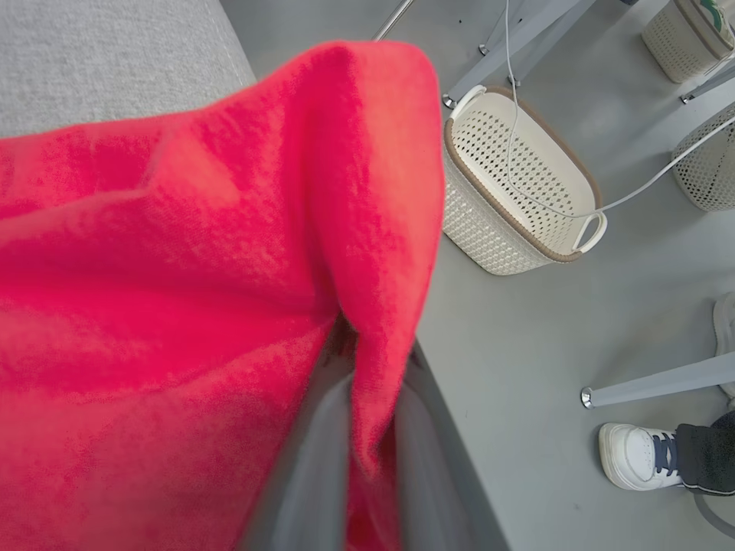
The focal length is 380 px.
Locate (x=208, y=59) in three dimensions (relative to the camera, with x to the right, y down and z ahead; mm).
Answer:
(-92, -125, 212)

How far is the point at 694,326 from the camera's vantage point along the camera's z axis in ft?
3.49

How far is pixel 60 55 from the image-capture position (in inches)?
6.18

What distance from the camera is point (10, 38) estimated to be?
14.8cm

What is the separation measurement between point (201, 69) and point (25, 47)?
8.0 centimetres

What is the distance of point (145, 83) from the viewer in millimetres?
178

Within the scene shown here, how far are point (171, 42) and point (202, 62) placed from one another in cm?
1.8

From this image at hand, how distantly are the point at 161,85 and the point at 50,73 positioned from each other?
0.151 feet

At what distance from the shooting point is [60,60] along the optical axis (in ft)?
0.51

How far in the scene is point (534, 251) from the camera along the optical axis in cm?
75.1

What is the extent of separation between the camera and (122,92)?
0.17 metres

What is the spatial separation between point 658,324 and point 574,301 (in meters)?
0.33

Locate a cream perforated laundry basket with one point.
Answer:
[518,190]

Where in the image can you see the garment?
(98, 305)

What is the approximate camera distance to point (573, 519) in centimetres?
67.9

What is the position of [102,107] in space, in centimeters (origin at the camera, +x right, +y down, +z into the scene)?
(-11.7, -7.4, 16.0)

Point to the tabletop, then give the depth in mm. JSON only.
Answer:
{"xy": [21, 61], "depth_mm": 147}
